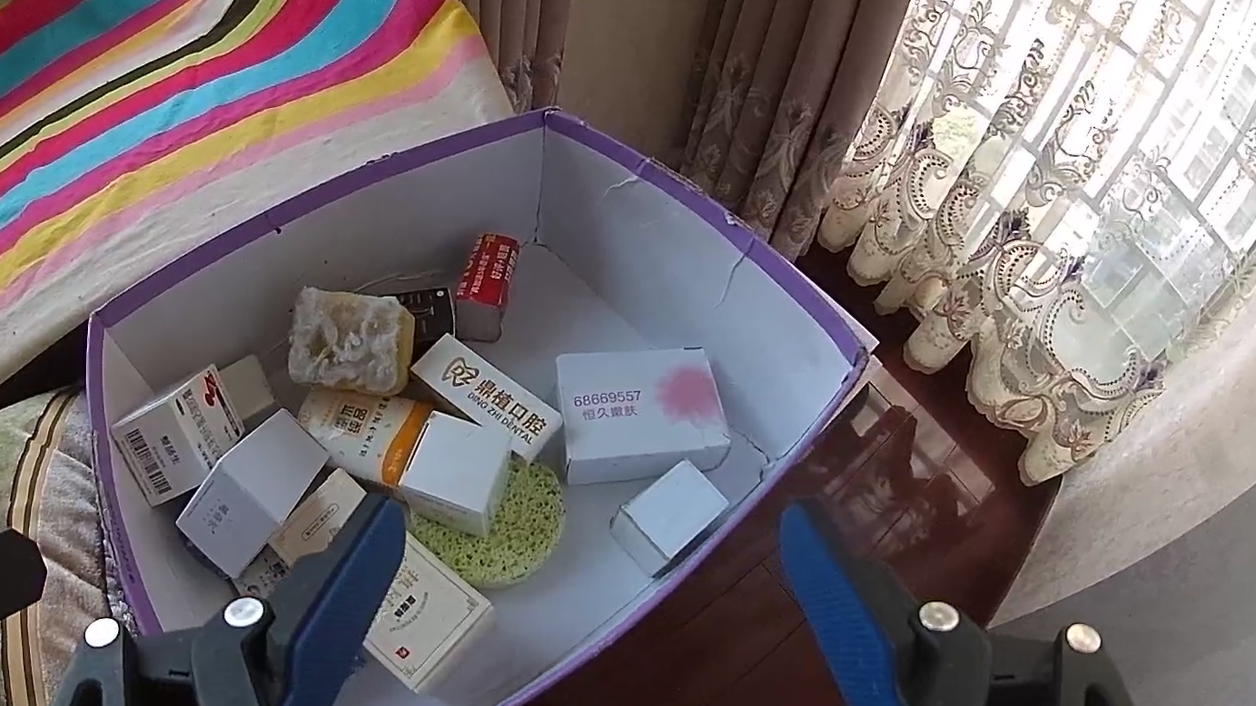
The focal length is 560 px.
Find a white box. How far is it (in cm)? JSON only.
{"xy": [674, 513], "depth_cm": 25.4}
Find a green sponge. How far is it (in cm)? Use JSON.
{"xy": [528, 525], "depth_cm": 26.5}
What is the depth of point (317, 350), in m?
0.257
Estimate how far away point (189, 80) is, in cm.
34.6
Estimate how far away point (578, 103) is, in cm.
85.4
